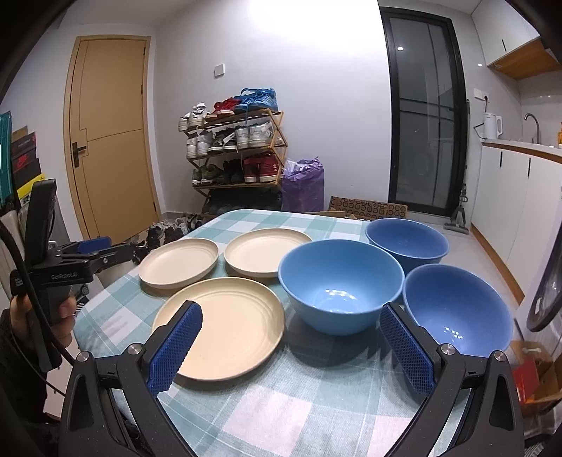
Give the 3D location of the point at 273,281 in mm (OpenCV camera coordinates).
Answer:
(-33, 70, 394)

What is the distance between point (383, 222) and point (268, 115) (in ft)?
3.247

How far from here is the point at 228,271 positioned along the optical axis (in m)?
0.427

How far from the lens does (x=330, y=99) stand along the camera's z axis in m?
1.067

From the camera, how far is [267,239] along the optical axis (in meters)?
0.530

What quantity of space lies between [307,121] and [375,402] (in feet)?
4.492

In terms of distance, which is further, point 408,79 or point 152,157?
point 152,157

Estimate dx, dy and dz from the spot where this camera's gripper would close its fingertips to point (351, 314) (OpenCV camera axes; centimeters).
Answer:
(5.9, 3.4, 7.0)

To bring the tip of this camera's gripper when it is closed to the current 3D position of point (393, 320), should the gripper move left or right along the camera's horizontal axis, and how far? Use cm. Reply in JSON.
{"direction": "right", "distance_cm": 4.8}

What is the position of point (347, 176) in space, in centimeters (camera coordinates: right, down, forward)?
(35.1, -40.9, 126.0)

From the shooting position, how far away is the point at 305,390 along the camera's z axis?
20.3 centimetres

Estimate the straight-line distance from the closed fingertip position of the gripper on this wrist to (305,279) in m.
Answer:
0.205

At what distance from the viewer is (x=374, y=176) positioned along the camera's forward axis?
3.928 ft

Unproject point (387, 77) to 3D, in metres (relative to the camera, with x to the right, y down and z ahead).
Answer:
(0.554, -0.956, 0.877)

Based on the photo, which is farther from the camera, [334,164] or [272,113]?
[334,164]

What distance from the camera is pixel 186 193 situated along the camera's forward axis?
1869 mm

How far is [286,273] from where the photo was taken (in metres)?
0.293

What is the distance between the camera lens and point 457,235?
4.859ft

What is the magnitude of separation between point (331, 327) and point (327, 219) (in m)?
0.464

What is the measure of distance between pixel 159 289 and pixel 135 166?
6.380 ft

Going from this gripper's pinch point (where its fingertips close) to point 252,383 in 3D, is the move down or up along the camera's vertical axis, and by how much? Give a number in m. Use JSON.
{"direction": "down", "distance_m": 0.127}

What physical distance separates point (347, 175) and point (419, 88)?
1.178 meters

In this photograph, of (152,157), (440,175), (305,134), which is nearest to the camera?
(305,134)

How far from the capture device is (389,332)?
9.3 centimetres

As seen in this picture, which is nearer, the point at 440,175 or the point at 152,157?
the point at 440,175

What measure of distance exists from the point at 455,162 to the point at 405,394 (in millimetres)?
2017

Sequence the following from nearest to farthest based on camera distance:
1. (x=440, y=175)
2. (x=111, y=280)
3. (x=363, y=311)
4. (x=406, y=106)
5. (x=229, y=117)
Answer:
(x=363, y=311) → (x=111, y=280) → (x=229, y=117) → (x=406, y=106) → (x=440, y=175)
